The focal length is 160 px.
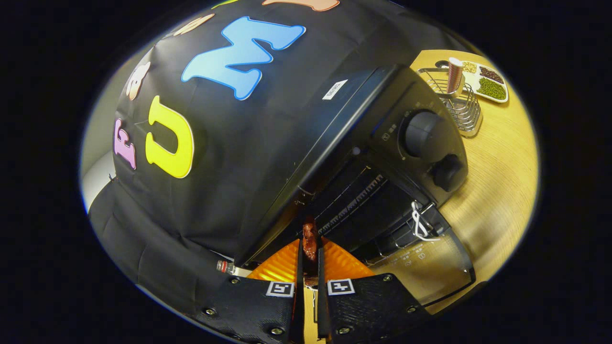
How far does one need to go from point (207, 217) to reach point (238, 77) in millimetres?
622

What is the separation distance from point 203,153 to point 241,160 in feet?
0.480

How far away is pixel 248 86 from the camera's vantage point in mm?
332

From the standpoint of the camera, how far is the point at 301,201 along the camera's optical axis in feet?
0.346

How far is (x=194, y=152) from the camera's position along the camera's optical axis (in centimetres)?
42.5

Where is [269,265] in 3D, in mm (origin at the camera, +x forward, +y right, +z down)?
(86, -26, 70)

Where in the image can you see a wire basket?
[459,100]

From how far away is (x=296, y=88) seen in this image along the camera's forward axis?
34.6 cm

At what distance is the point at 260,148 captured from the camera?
447mm

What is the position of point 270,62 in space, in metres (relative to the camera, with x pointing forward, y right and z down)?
(0.299, -0.100, -0.345)

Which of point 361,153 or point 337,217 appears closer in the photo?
point 361,153

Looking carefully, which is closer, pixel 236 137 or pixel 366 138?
pixel 366 138

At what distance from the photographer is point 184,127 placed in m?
0.360

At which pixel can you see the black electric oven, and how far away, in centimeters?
(382,119), 7.8 centimeters

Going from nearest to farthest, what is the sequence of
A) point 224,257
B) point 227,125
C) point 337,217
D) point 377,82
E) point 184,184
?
point 377,82 < point 337,217 < point 227,125 < point 184,184 < point 224,257

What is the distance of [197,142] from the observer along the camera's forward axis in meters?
0.407

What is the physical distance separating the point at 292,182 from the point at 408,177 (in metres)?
0.095

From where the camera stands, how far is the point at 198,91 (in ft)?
1.016

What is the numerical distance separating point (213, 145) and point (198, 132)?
0.078m
